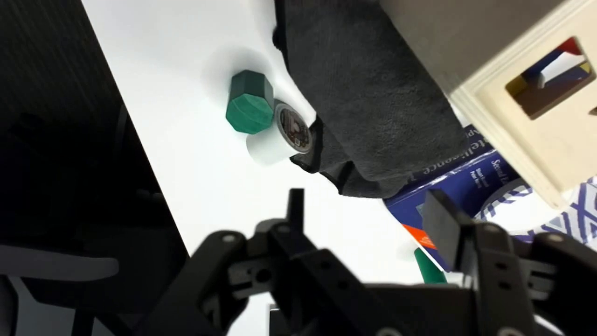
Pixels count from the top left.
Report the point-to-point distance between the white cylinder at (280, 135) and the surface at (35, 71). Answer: Roughly 116.3 centimeters
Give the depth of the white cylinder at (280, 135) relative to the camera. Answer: Roughly 29.6 centimeters
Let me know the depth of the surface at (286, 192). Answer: Roughly 41.0 centimeters
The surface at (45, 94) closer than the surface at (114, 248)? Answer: No
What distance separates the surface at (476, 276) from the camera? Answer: Roughly 9.2 centimeters
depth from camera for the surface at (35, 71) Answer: Roughly 107.8 centimeters
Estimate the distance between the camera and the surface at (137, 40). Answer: Roughly 27.5 centimeters
